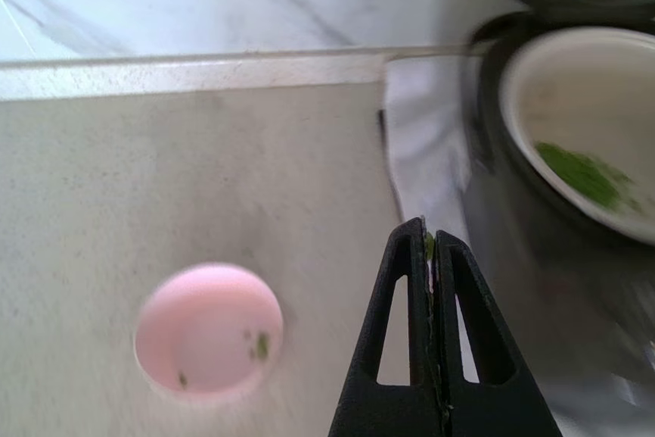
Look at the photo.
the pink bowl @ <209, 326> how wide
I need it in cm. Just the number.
12.4
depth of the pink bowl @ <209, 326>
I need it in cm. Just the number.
44.3
